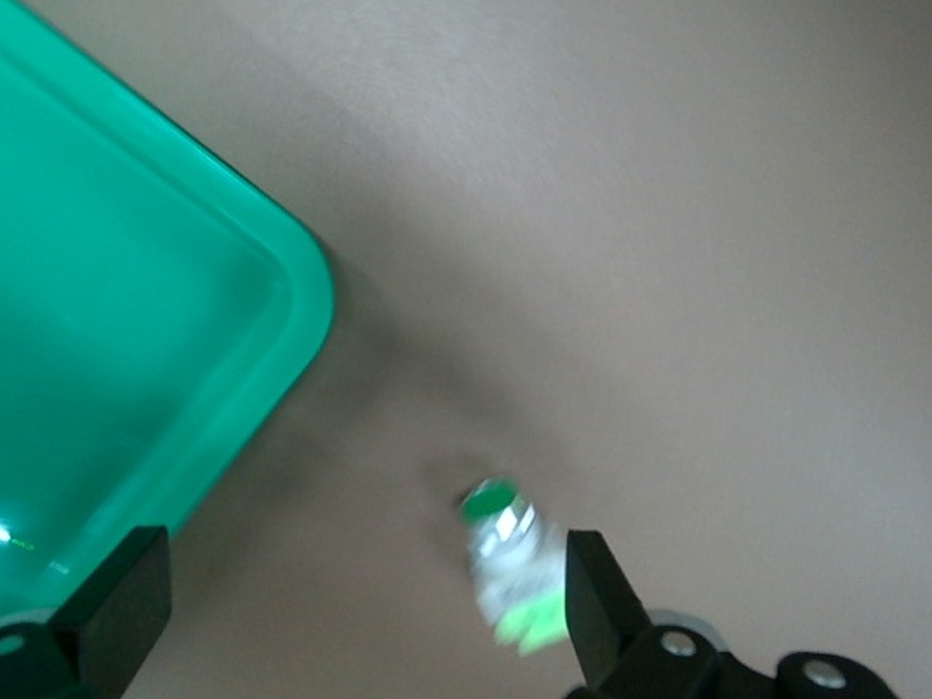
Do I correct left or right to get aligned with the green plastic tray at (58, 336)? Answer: left
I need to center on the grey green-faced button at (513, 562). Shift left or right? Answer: right
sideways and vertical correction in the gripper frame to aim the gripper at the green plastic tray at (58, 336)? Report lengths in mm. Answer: 137 mm to the left and 32 mm up
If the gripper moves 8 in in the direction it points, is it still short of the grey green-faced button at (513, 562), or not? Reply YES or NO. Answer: NO
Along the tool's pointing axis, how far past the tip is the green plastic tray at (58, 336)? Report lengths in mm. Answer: about 118 mm
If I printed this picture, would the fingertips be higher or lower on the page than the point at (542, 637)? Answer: higher
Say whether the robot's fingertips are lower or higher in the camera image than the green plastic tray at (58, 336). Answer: lower
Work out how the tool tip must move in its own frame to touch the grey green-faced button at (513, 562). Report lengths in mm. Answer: 57 mm to the right, 77 mm down and 140 mm forward
